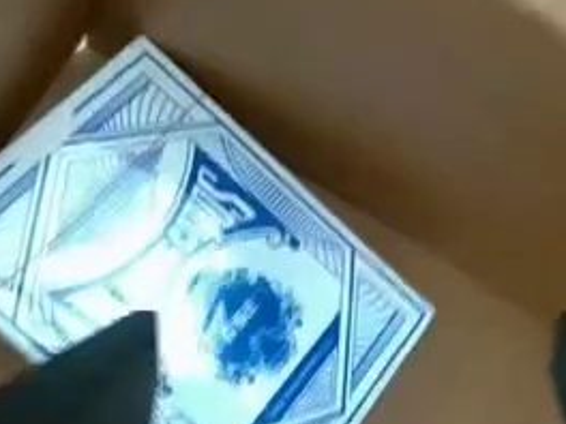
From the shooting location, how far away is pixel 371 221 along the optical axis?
0.621ft

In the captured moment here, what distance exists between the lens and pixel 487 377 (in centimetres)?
18.6

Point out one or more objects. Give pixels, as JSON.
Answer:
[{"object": "brown walls", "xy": [515, 76]}, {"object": "blue-and-white patterned card pack", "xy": [176, 288]}]

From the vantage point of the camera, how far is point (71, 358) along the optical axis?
0.08 m

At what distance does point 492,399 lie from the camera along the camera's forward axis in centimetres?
18.5

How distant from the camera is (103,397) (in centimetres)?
8.0

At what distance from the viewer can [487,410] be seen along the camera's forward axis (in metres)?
0.18
